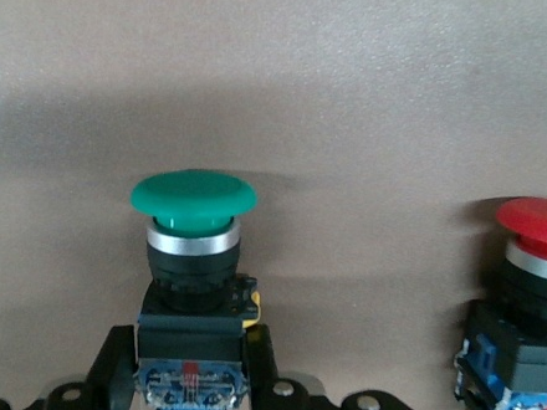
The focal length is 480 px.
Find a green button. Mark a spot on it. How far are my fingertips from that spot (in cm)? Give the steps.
Where the fingertips would meet: at (188, 350), depth ≈ 16.4 cm
Green button: at (194, 204), depth ≈ 13.7 cm
Ahead = object depth - fingertip depth = 13.7 - 16.4 = -2.7 cm
Right of the fingertips ≈ 0.3 cm
Down from the fingertips ≈ -5.2 cm
Distance = √(ahead² + right² + down²) = √((-2.7)² + 0.3² + (-5.2)²) = 5.9 cm
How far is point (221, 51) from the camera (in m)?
0.15
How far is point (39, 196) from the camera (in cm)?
16.9
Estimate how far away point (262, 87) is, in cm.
15.7
